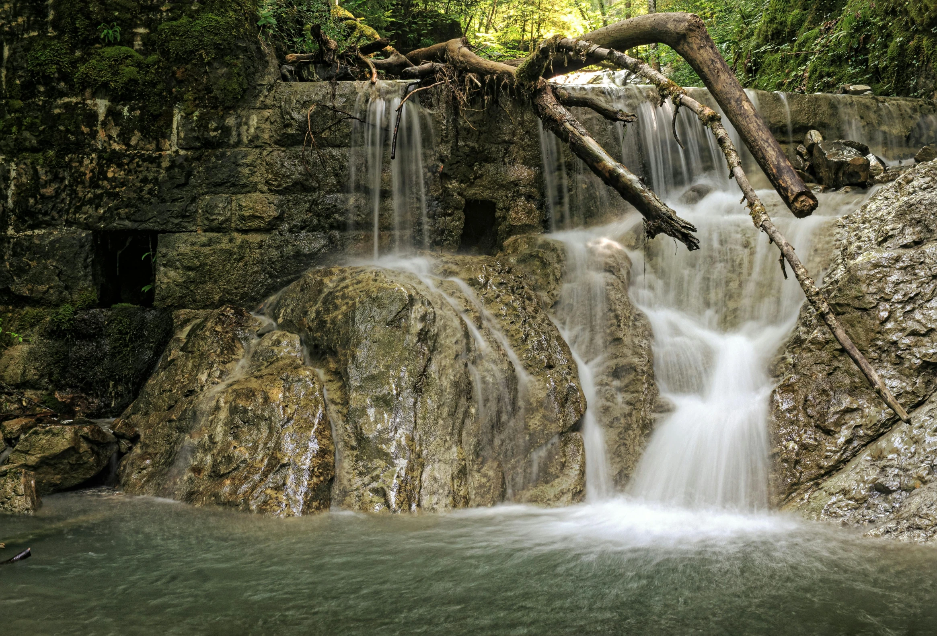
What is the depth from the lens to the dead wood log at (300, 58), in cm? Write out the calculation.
Edge pixels: (285, 58), (316, 57)
True size across the line of sight ≈ 35.0 cm
Apparent size = √((316 - 285)² + (58 - 57)²) = 31 px
Focal length ≈ 650 px
Depth = focal length × true size / apparent size = 650 × 35.0 / 31 = 733.9 cm
